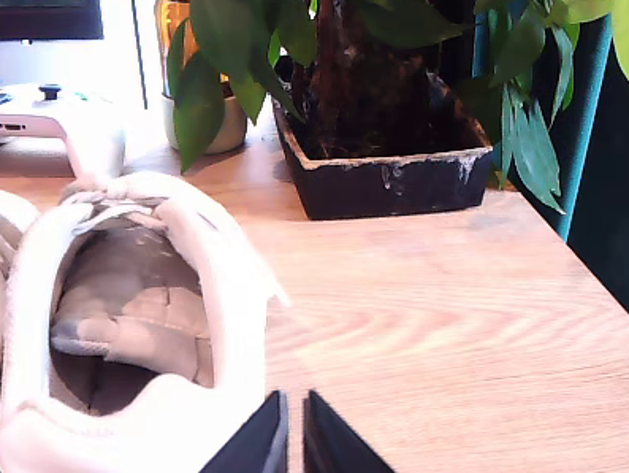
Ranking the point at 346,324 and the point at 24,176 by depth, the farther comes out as the point at 24,176.
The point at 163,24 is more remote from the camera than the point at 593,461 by 201 mm.
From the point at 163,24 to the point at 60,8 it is 96 mm.
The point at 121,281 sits 279 mm from the camera.
